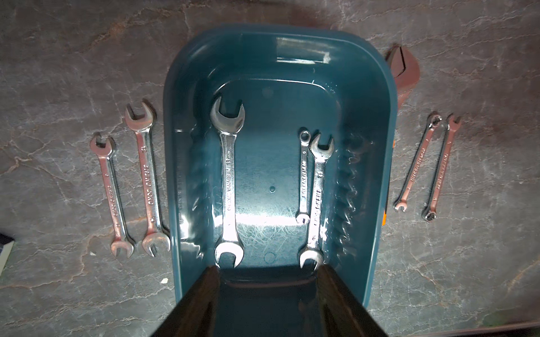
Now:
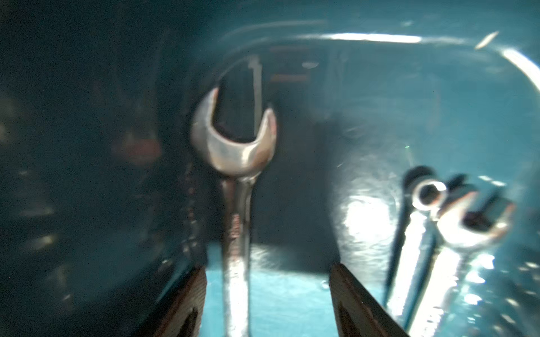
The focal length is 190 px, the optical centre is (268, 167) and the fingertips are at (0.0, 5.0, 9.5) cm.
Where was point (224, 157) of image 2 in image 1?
[224, 123]
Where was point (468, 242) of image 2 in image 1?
[322, 155]
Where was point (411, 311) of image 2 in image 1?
[311, 189]
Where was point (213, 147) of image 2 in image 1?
[219, 119]
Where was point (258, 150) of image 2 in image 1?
[238, 121]
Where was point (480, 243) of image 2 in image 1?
[326, 155]
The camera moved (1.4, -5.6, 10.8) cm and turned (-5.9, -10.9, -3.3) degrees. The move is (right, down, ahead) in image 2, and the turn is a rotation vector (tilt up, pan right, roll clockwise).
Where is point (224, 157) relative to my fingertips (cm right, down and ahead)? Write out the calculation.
In image 1: (224, 123)
Lens distortion: small, but non-square pixels can throw off triangulation
Depth by eye ≈ 7.8 cm
Right of the camera = (x − centre x) × depth ÷ focal length = (224 − 268) × 7.8 ÷ 190 = -1.8 cm
Down from the camera = (y − centre y) × depth ÷ focal length = (157 − 167) × 7.8 ÷ 190 = -0.4 cm
Offset = (right, down, depth) − fingertips = (-1.8, -0.4, 7.8) − (0.0, 5.0, 9.5) = (-1.8, -5.4, -1.7) cm
Between the fingers? no
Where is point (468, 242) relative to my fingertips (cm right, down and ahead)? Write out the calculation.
In image 1: (322, 155)
Lens distortion: small
Corrected for the turn = (322, 155) rotated by (5.9, 10.9, 3.3) degrees = (366, 138)
Shift in y = 138 − 242 = -104 px
Pixels from centre = 138 − 167 = -29 px
Depth = (focal length × move down − pixels from centre × move ahead) ÷ shift = (190 × (-5.6) − (-29) × 10.8) ÷ (-104) = (-1064 − (-313.2)) ÷ (-104) = -750.8 ÷ (-104) = 7.2 cm
Right of the camera = (x − centre x) × depth ÷ focal length = (468 − 268) × 7.2 ÷ 190 = 7.6 cm
Down from the camera = (y − centre y) × depth ÷ focal length = (242 − 167) × 7.2 ÷ 190 = 2.8 cm
Offset = (right, down, depth) − fingertips = (7.6, 2.8, 7.2) − (0.0, 5.0, 9.5) = (7.6, -2.2, -2.3) cm
Between the fingers? no
